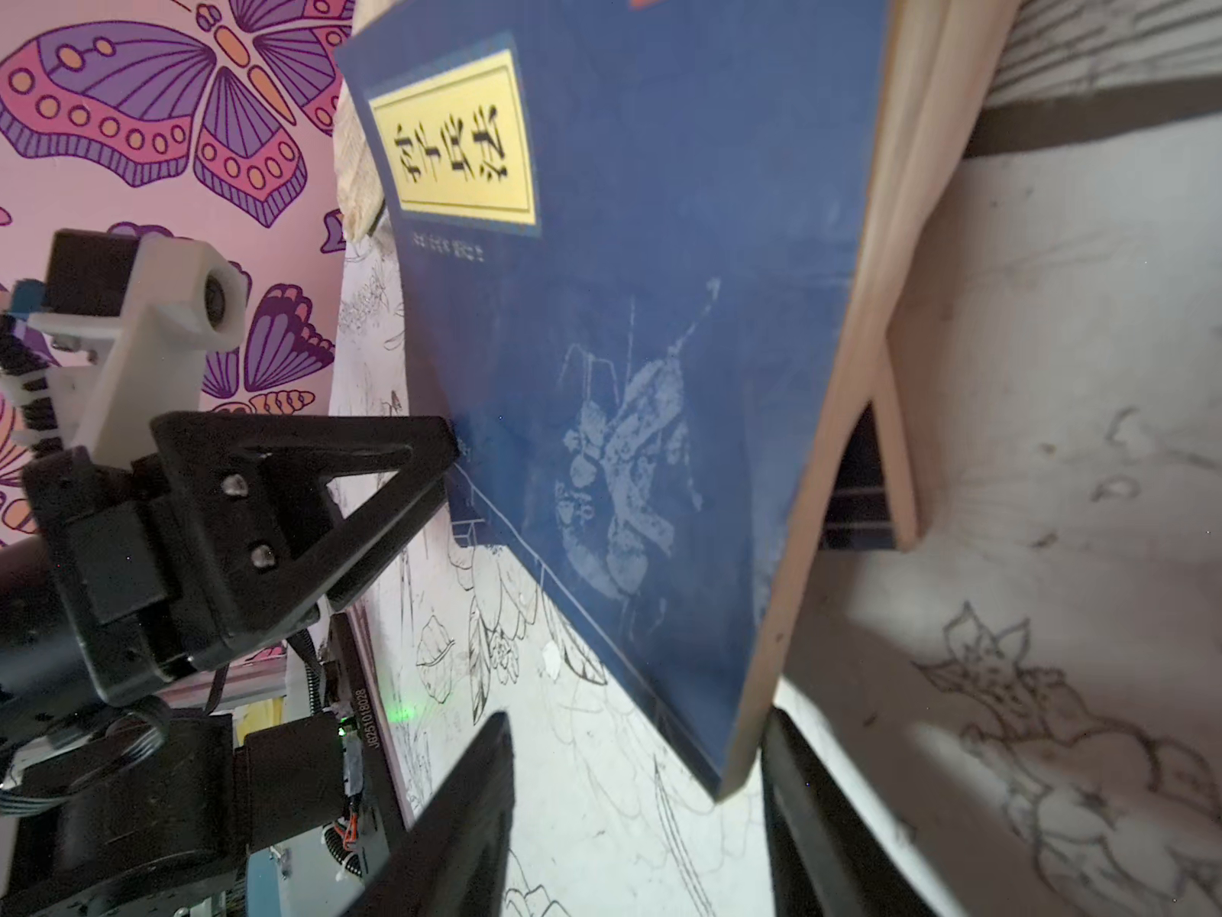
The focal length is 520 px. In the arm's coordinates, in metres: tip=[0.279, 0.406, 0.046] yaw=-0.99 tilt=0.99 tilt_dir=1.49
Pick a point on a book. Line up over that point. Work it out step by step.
Book: at (664, 176)
Going straight down, the gripper lands at: (673, 722)
Gap right in the image ≈ 0.019 m
Gap up in the image ≈ 0.089 m
Image right, in the arm's axes = (cos(yaw), sin(yaw)) = (cos(-0.99), sin(-0.99)) = (0.549, -0.836)
Image up, in the arm's axes = (-sin(yaw), cos(yaw)) = (0.836, 0.549)
Move = gap right × image right + gap up × image up = 0.019 × (0.549, -0.836) + 0.089 × (0.836, 0.549) = (0.085, 0.033) m
Target = tip + move = (0.279, 0.406) + (0.085, 0.033) = (0.364, 0.439) m
Distance to move = √(0.085² + 0.033²) = 0.091 m
Lined up before the move (within 0.02 m)? 0.091 ≥ 0.02, so no
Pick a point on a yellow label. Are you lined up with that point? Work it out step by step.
Yellow label: at (450, 122)
Going straight down, the gripper lands at: (673, 722)
Gap right in the image ≈ -0.052 m
Gap up in the image ≈ 0.132 m
Image right, in the arm's axes = (cos(yaw), sin(yaw)) = (cos(-0.99), sin(-0.99)) = (0.549, -0.836)
Image up, in the arm's axes = (-sin(yaw), cos(yaw)) = (0.836, 0.549)
Move = gap right × image right + gap up × image up = -0.052 × (0.549, -0.836) + 0.132 × (0.836, 0.549) = (0.082, 0.116) m
Target = tip + move = (0.279, 0.406) + (0.082, 0.116) = (0.361, 0.522) m
Distance to move = √(0.082² + 0.116²) = 0.142 m
Lined up (within 0.02 m)? 0.142 ≥ 0.02, so no
